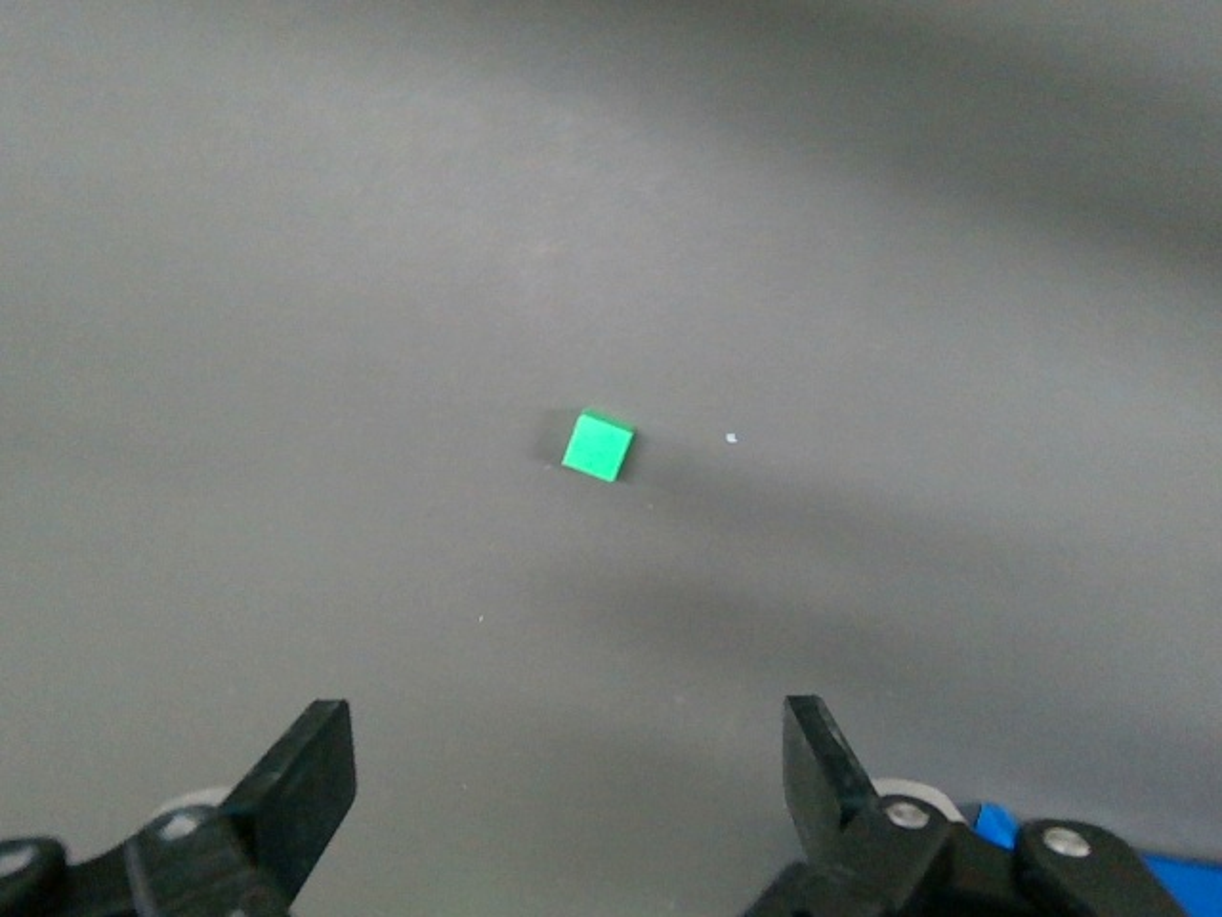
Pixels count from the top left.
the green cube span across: 3.8 centimetres
